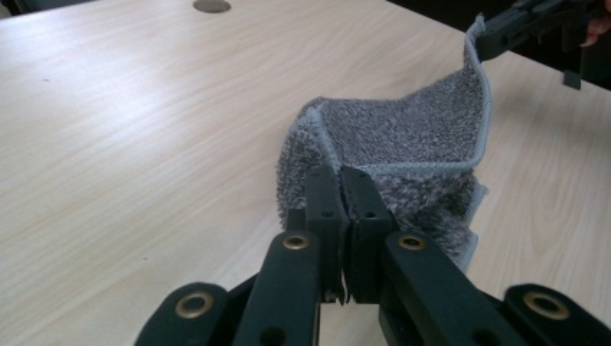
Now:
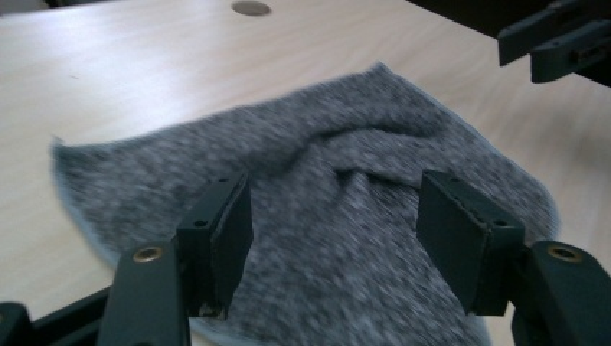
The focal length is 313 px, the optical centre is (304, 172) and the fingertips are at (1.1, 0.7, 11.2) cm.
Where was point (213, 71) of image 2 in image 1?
[178, 67]
